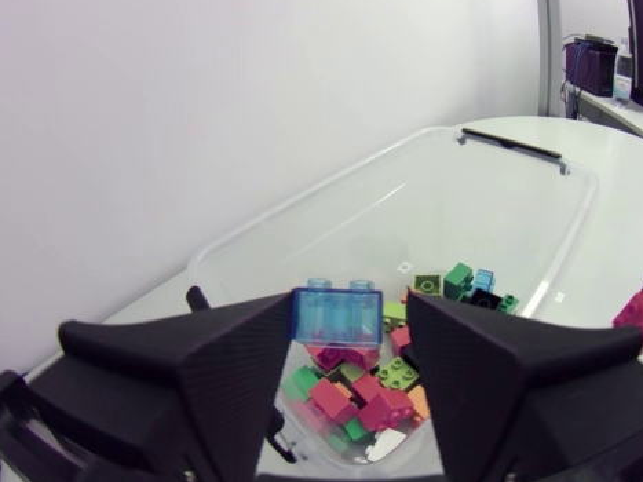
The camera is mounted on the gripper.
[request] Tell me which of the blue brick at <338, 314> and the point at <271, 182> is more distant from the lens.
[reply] Between the blue brick at <338, 314> and the point at <271, 182>, the greater distance from the camera belongs to the point at <271, 182>.
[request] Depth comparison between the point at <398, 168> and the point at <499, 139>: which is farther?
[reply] When the point at <398, 168> and the point at <499, 139> are compared by camera distance, the farther is the point at <398, 168>.
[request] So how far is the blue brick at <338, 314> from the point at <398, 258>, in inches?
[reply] A straight line from the blue brick at <338, 314> to the point at <398, 258> would be 9.2 inches long.
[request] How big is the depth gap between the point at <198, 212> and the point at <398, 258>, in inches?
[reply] The point at <198, 212> is more remote from the camera than the point at <398, 258> by 6.6 inches.
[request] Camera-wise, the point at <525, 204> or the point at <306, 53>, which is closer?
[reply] Between the point at <525, 204> and the point at <306, 53>, the lens is nearest to the point at <525, 204>.
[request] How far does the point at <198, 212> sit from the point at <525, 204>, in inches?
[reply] The distance of the point at <525, 204> from the point at <198, 212> is about 18.4 inches.
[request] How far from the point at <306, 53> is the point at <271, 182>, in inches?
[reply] In the real scene, the point at <271, 182> and the point at <306, 53> are separated by 9.6 inches, point to point.
